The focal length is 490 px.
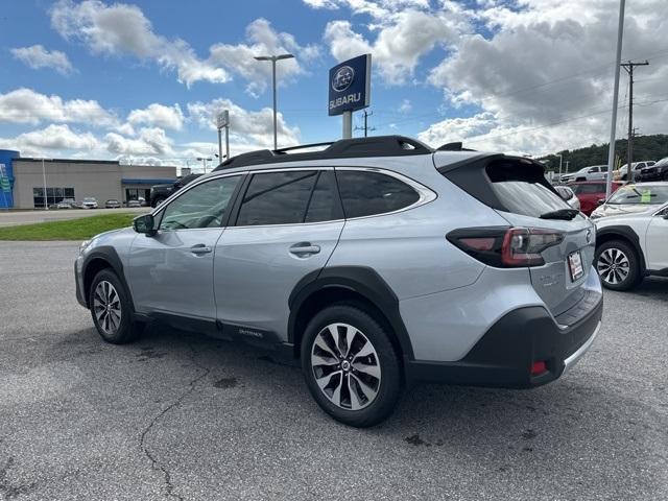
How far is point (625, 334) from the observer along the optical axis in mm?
5121

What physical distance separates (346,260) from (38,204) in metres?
81.4

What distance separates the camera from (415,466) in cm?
269

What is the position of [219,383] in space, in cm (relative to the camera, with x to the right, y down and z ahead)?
(-90, 105, 385)

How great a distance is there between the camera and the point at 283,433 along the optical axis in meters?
3.06

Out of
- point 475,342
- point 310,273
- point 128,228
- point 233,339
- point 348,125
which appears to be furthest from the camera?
point 348,125

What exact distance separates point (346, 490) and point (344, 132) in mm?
18235

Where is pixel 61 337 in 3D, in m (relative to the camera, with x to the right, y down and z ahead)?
(-2.85, 0.91, 5.11)

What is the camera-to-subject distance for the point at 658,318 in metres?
5.78

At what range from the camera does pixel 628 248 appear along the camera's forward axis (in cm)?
711

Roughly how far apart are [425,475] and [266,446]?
937 mm

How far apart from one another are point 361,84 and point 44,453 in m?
17.7

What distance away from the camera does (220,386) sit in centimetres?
379

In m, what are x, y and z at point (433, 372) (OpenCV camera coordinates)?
(0.57, 0.69, 2.79)

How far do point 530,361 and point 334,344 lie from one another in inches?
46.4

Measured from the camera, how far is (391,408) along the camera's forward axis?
2.98 meters

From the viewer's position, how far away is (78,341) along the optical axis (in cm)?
496

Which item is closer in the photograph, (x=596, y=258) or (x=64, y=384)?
(x=64, y=384)

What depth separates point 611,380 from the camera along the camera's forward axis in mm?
3877

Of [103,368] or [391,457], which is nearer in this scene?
[391,457]

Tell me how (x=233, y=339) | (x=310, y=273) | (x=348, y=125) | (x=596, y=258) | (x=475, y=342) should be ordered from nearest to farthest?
(x=475, y=342) < (x=310, y=273) < (x=233, y=339) < (x=596, y=258) < (x=348, y=125)

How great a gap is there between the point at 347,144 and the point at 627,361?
3152mm

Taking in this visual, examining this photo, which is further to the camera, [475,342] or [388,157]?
[388,157]
